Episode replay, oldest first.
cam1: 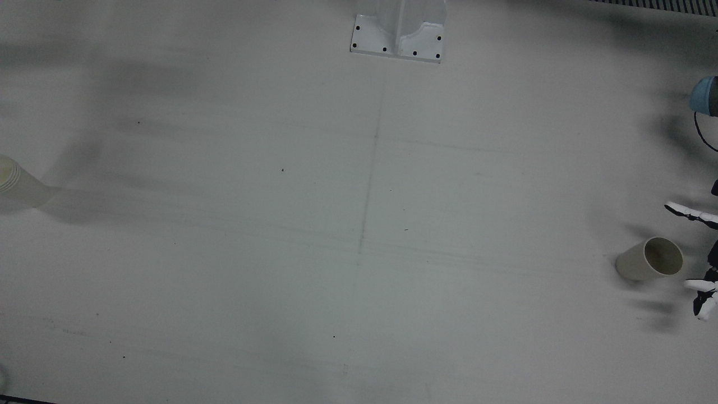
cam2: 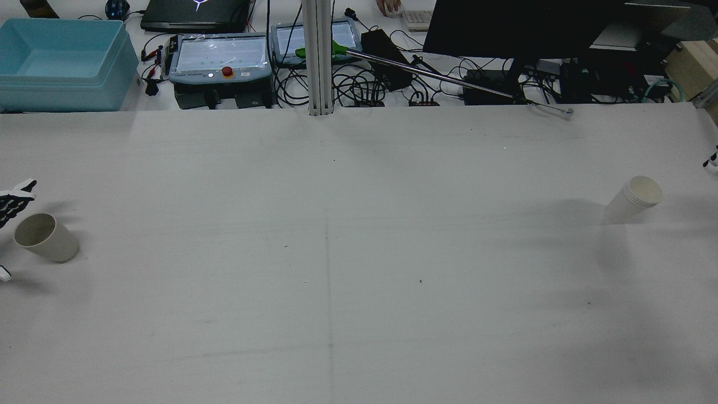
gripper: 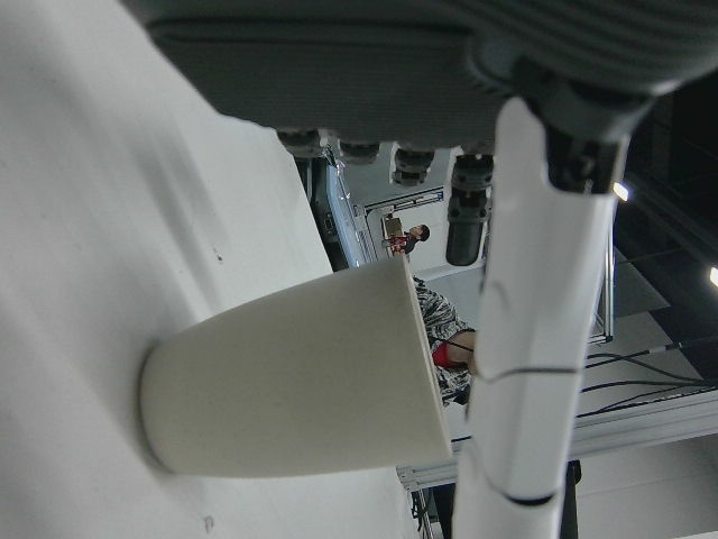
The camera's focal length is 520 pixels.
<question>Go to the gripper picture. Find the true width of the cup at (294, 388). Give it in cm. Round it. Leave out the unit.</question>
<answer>7</answer>
